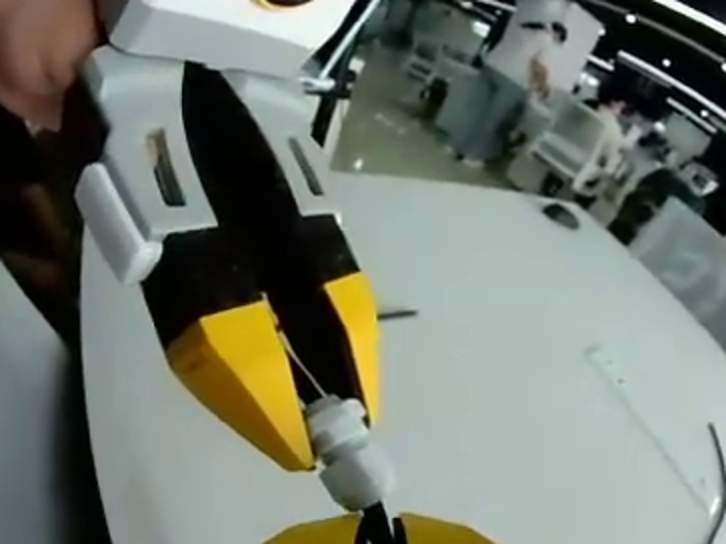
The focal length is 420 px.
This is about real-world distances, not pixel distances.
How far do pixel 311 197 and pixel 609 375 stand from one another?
0.537 m

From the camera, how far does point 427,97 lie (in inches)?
171.84

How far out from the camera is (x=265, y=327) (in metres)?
0.097

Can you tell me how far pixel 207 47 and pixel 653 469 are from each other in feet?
1.854

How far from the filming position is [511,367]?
17.68 inches

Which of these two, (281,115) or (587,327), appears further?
(587,327)

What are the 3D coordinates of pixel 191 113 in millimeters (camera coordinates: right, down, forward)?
(-56, -54, 125)

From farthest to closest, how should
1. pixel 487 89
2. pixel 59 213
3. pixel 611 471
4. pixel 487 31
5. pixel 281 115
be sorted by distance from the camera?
pixel 487 31
pixel 487 89
pixel 59 213
pixel 611 471
pixel 281 115

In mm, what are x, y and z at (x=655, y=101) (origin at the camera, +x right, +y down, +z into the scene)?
(2381, -1479, 2678)

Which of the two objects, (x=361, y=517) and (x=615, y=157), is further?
(x=615, y=157)

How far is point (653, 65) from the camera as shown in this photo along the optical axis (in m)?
3.862

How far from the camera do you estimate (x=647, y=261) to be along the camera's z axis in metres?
0.966

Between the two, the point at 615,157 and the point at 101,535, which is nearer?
the point at 101,535

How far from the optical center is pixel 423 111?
4397mm

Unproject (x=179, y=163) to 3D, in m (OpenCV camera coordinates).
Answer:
(-0.045, -0.028, 0.096)

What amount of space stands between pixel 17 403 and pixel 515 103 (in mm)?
3636

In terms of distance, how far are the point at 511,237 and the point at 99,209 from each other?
741 mm

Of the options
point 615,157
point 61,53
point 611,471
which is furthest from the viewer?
point 615,157

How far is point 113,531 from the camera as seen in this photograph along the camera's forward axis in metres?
0.195

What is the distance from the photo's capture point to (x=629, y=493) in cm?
34.1

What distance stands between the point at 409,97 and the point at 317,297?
485.3cm

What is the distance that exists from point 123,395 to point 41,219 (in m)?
0.612

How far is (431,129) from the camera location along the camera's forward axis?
407.6 cm
